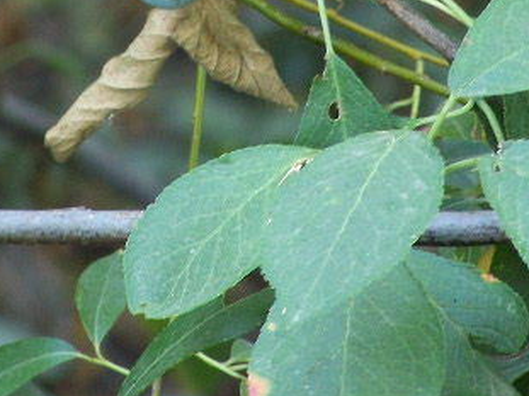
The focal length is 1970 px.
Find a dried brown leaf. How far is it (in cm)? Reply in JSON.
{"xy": [116, 84], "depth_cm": 41.4}
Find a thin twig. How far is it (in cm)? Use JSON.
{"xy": [45, 228], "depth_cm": 39.4}
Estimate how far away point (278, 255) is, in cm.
32.6
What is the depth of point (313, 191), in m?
0.33
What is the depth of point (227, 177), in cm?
36.1
